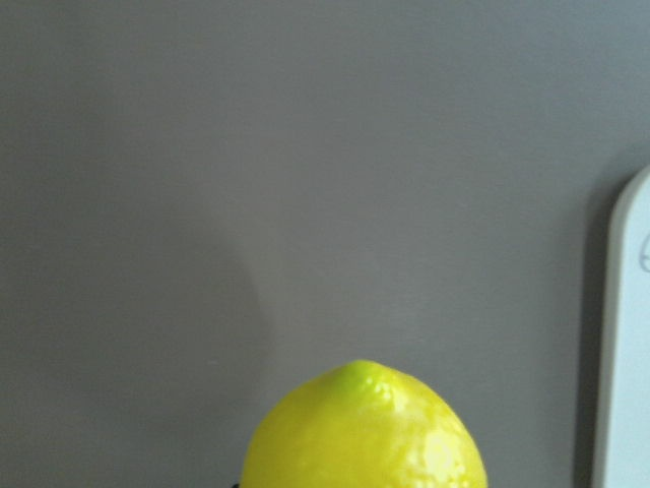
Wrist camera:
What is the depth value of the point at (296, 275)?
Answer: 7.5in or so.
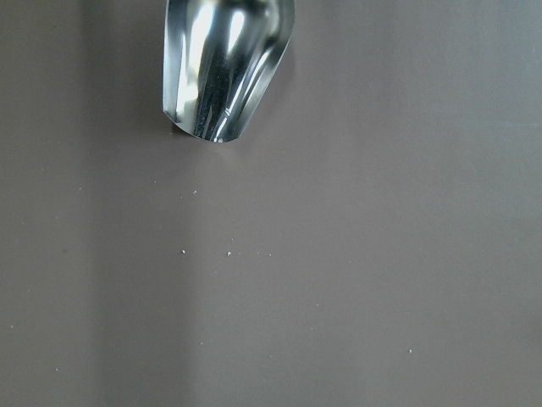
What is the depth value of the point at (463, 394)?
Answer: 14.3in or so.
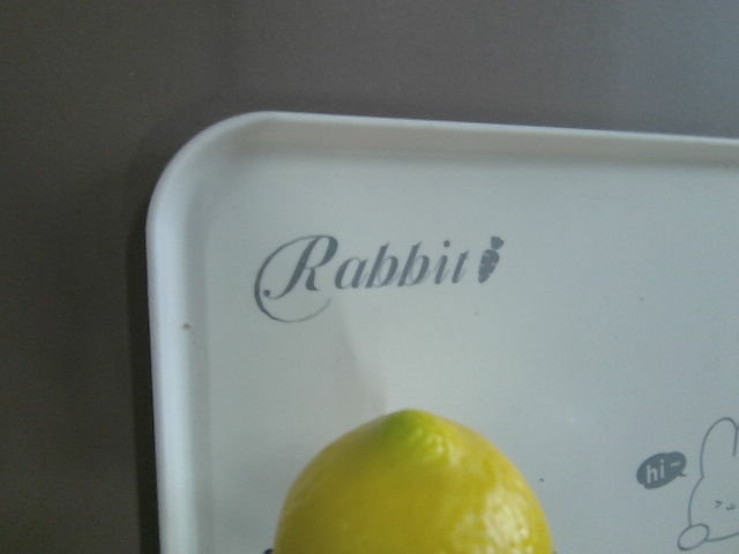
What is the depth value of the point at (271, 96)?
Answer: 6.1in or so.
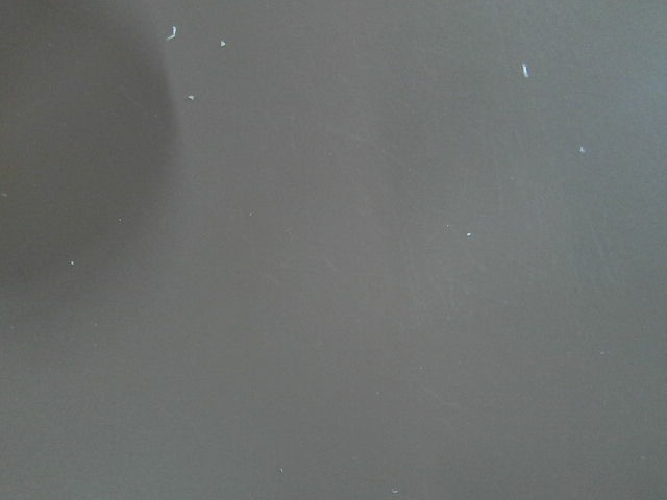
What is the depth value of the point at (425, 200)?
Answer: 9.7in or so.
